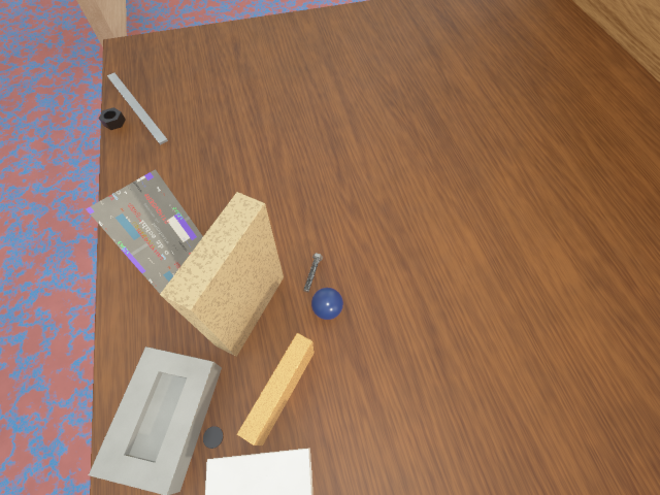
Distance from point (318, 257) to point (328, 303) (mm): 82 millimeters
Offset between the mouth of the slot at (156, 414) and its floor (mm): 11 millimeters
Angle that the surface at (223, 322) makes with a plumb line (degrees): 0°
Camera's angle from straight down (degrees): 29°
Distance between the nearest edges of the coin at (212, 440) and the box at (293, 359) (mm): 27 millimeters
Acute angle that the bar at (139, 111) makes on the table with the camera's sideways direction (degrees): 51°
